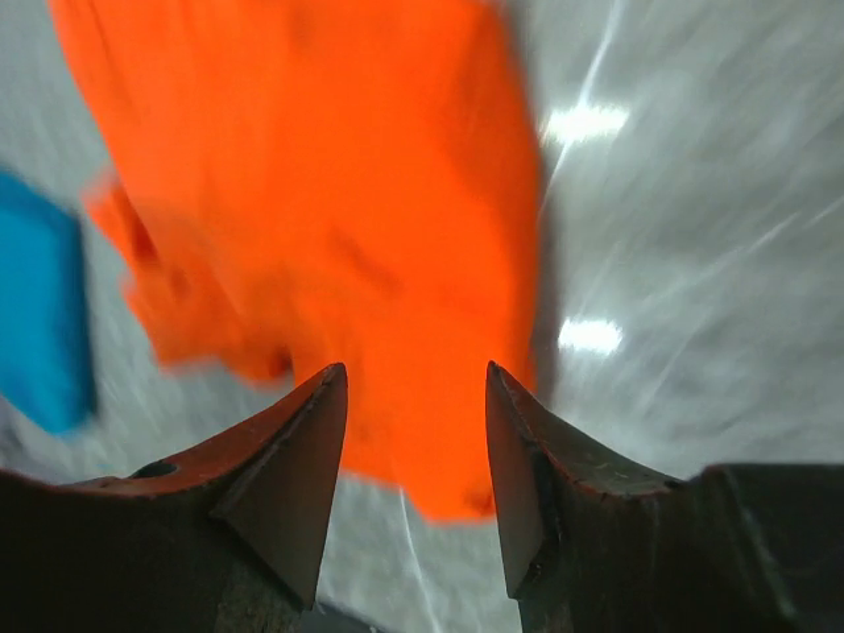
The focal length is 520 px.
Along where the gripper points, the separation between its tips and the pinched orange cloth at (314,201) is 0.12 meters.
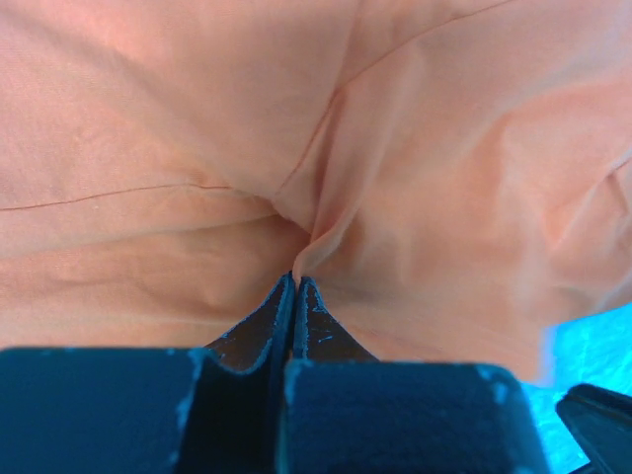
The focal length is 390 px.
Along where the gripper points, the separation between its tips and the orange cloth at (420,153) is 0.04 meters.
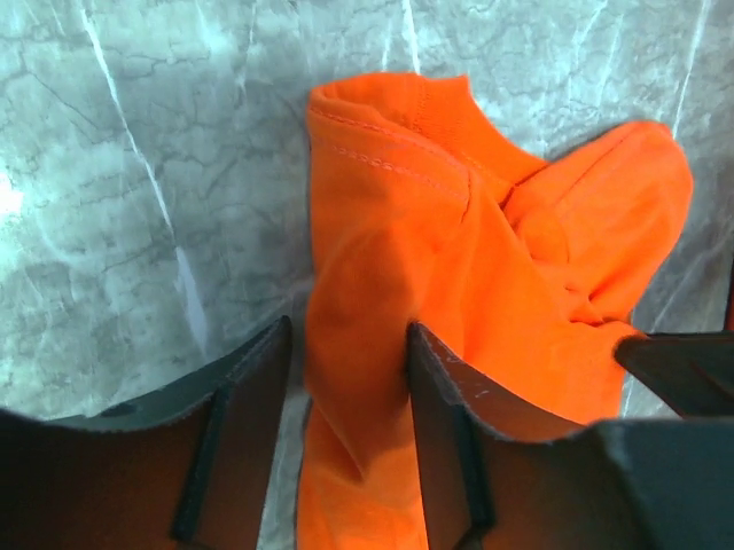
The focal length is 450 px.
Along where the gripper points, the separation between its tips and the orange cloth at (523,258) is 0.04 meters.
